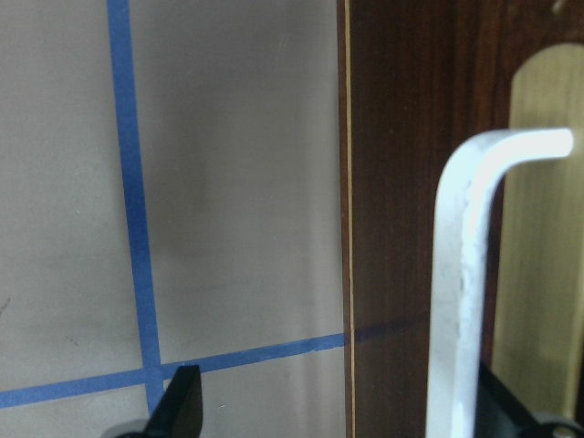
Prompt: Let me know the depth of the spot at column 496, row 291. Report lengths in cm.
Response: It's roughly 13.5 centimetres from the lens.

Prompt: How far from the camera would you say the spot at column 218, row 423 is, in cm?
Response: It's 27.0 centimetres away.

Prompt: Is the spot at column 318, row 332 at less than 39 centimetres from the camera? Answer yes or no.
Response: Yes.

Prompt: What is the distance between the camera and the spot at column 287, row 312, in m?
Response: That's 0.269 metres.

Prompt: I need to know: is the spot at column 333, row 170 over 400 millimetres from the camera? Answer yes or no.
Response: No.

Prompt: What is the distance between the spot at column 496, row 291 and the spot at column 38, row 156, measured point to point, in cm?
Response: Somewhere around 21.0 centimetres.

